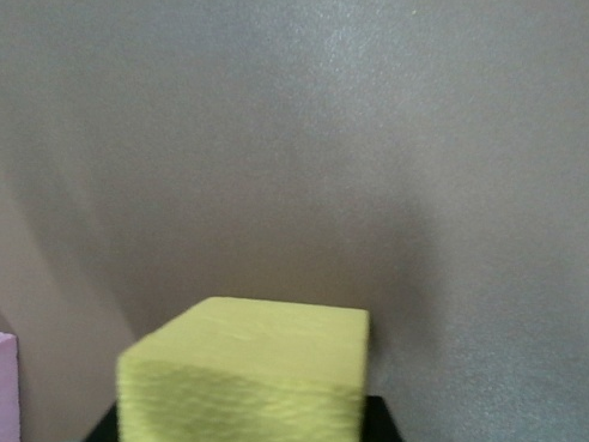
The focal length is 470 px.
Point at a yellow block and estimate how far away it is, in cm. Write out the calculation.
Location: (242, 395)
Edge pixels: (119, 416), (359, 416)
Span in the image = 359 - 119 = 240 px
Physical span ≈ 5.7 cm
Distance from the camera = focal length * physical span / span in the image = 470 * 5.7 / 240 = 11.2 cm
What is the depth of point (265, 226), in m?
0.164
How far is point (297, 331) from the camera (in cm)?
13.4
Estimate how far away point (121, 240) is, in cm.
17.6
